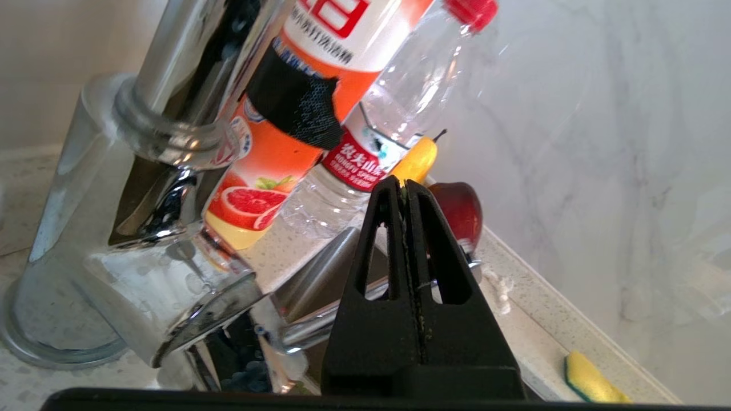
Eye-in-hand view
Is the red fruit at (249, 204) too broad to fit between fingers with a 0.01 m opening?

Yes

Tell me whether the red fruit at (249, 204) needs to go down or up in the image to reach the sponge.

down

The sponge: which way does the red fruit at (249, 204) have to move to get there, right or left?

right

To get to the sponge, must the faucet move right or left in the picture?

right

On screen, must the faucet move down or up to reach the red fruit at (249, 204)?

up

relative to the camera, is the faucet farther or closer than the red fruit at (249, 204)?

closer

